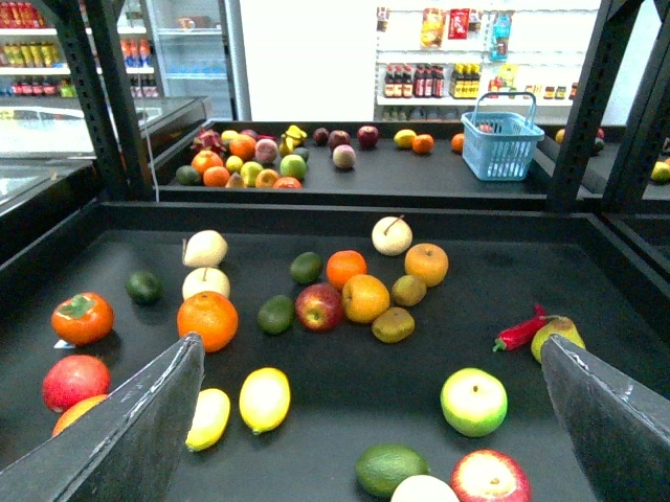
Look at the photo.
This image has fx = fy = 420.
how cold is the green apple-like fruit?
can't tell from a photo
Do you think the small plain-yellow oval lemon at column 266, row 398 or the orange at column 208, row 319 is closer to the camera?
the small plain-yellow oval lemon
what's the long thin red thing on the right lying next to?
a yellowish pear-like fruit
How far away from the viewer does the chili at column 521, row 332 sit?
69 cm
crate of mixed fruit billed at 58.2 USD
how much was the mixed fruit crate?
The crate was billed at 58.2 USD.
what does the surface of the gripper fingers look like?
They're grey with a fine woven or ridged texture.
